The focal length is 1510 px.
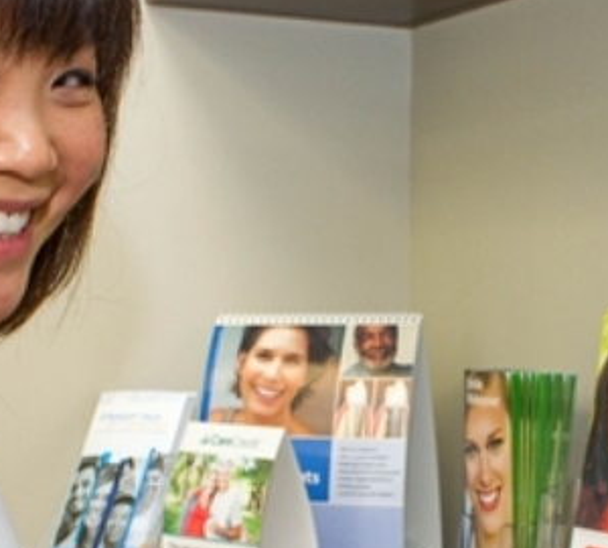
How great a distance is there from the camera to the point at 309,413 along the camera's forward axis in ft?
5.22

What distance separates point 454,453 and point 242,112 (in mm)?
466

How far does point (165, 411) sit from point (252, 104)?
0.40 m

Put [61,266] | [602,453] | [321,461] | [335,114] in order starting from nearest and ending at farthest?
[61,266], [602,453], [321,461], [335,114]

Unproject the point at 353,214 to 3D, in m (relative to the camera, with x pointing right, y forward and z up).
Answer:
(0.06, 1.84, 0.07)

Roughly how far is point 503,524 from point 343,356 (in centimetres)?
29

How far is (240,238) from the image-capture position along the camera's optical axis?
178cm

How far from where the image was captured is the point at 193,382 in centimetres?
177

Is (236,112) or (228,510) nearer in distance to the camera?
(228,510)

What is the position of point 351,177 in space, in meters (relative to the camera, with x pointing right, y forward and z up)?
(0.06, 1.84, 0.12)

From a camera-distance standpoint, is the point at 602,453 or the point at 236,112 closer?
the point at 602,453

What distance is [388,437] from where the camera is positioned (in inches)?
60.6

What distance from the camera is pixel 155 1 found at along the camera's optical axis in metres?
1.73

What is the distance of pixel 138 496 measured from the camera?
5.09 feet

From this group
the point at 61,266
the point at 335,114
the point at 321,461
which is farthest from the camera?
the point at 335,114

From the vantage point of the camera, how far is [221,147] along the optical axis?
69.7 inches

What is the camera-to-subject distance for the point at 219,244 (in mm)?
1771

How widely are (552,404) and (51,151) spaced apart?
0.69m

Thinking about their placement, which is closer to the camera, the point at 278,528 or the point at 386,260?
the point at 278,528

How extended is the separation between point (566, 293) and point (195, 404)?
1.34 ft

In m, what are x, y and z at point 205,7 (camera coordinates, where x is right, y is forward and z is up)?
(-0.11, 1.76, 0.30)

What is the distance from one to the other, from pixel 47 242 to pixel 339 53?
835 mm

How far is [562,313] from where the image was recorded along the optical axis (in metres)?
1.55
